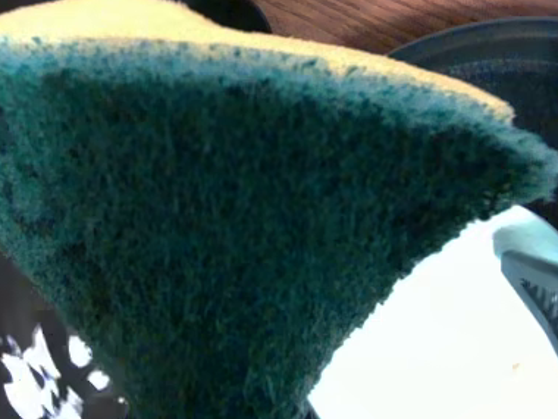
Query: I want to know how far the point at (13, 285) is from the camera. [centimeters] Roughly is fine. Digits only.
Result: 21
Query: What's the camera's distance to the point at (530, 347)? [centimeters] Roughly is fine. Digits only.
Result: 27
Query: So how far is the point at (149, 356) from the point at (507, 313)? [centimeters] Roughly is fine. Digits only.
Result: 25
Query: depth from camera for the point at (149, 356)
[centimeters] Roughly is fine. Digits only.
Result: 6
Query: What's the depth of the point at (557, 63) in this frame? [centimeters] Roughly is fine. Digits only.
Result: 26
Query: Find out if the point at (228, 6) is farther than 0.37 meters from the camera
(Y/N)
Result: N.
